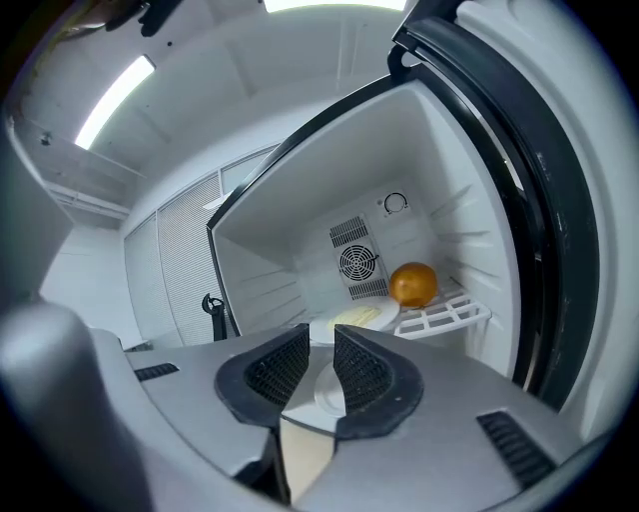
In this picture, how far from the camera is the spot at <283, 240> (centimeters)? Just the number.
39.8
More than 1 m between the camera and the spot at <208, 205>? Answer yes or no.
yes
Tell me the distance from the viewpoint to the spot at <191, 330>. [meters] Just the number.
1.225
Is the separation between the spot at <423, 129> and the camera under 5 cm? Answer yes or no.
no
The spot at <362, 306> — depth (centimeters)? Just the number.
24.6
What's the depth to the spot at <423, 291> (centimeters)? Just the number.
17.8
